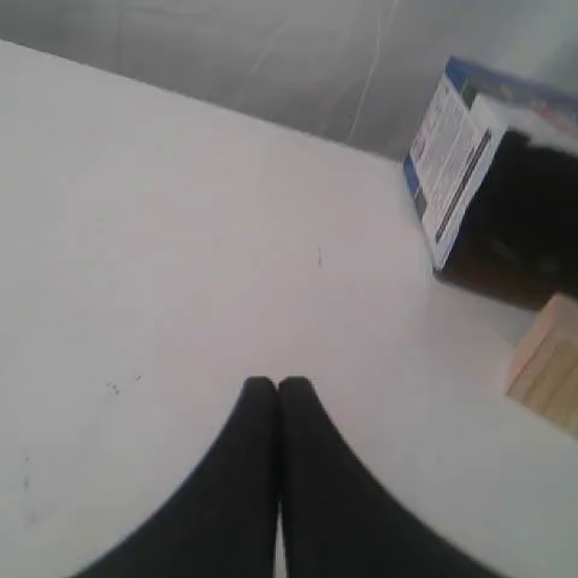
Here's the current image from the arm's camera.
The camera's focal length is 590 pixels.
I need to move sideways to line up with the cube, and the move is 205 mm right.
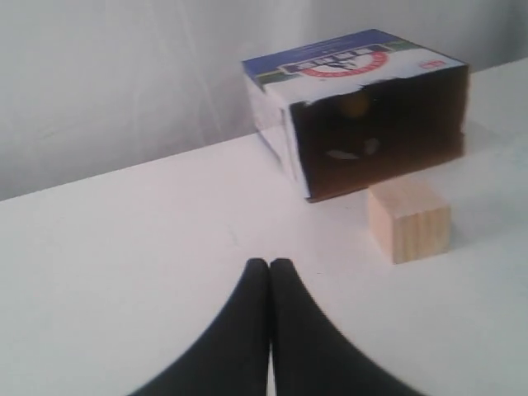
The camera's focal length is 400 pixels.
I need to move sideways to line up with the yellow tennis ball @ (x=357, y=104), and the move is 115 mm right.
